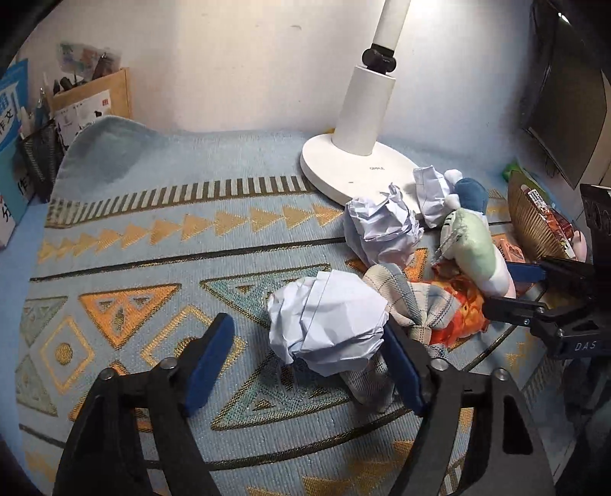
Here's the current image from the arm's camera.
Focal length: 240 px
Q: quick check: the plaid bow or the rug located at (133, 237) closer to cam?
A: the plaid bow
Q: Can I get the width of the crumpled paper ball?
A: 49 millimetres
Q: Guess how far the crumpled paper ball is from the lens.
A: 88 millimetres
